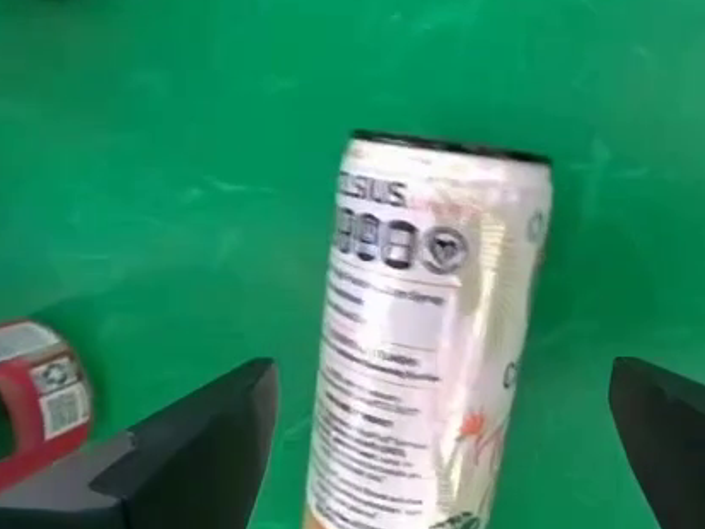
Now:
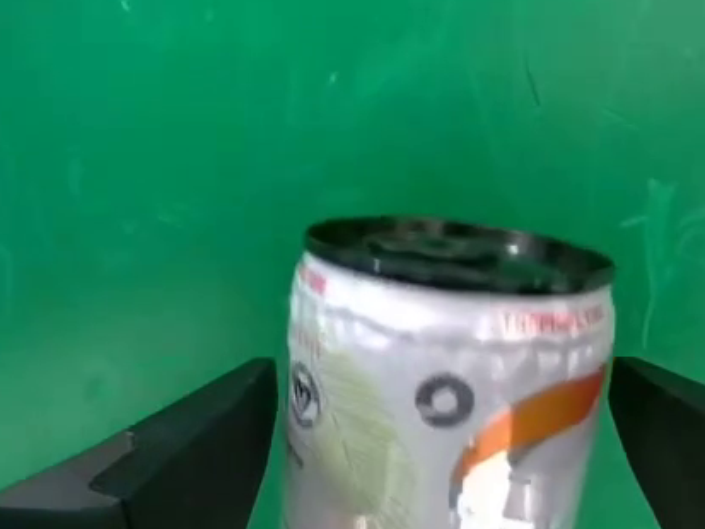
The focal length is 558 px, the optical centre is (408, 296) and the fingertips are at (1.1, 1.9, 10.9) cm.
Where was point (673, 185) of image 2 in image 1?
[611, 149]
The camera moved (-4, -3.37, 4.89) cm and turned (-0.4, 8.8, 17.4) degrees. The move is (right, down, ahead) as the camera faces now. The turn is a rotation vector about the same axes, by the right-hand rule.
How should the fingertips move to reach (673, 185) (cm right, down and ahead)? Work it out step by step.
In image 1: (611, 149)
Lens distortion: small
With the camera's turn undone = (611, 149) rotated by (0.4, -8.8, -17.4) degrees = (469, 111)
Disparity in x = 469 − 673 = -204 px
Pixels from centre = 469 − 408 = 61 px
Depth = (focal length × move right − pixels from centre × move ahead) / disparity = (558 × (-4) − 61 × 4.89) / (-204) = (-2232 − 298.29) / (-204) = -2530.29 / (-204) = 12.4 cm
Right of the camera = (x − centre x) × depth / focal length = (673 − 408) × 12.4 / 558 = 5.9 cm
Down from the camera = (y − centre y) × depth / focal length = (185 − 296) × 12.4 / 558 = -2.5 cm
Offset = (right, down, depth) − fingertips = (5.9, -2.5, 12.4) − (1.1, 1.9, 10.9) = (4.8, -4.4, 1.5) cm
Between the fingers? no
